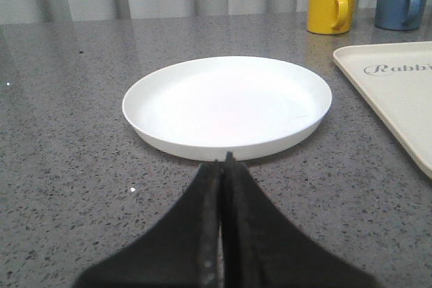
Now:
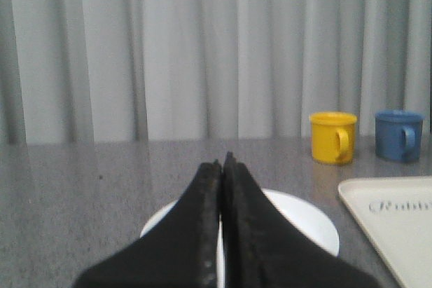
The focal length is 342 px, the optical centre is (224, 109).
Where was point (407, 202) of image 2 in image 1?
[404, 65]
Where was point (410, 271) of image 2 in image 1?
[404, 122]
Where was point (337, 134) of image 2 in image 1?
[335, 1]
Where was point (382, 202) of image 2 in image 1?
[378, 66]
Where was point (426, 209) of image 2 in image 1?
[424, 70]
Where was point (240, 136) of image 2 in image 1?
[230, 12]
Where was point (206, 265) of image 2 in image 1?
on the gripper
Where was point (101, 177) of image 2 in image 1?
[81, 52]
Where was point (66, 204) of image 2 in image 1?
[46, 76]
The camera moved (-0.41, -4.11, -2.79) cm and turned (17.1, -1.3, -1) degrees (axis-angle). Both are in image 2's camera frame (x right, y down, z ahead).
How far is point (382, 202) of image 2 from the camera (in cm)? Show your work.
Match in image 1: (378, 66)
Lens distortion: small
With the camera's turn undone = (378, 66) rotated by (-17.1, 1.3, 1) degrees = (389, 172)
Parallax in y = 172 - 202 = -30 px
Pixels from centre = 172 - 109 = 63 px
Depth = (focal length × move down - pixels from centre × move ahead) / parallax = (342 × (-4.11) - 63 × (-2.79)) / (-30) = (-1405.62 - (-175.77)) / (-30) = -1229.85 / (-30) = 41.0 cm
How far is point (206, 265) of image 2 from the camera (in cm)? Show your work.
Match in image 1: it moves with the camera, so can't triangulate
Depth by eye ≈ 6.2 cm
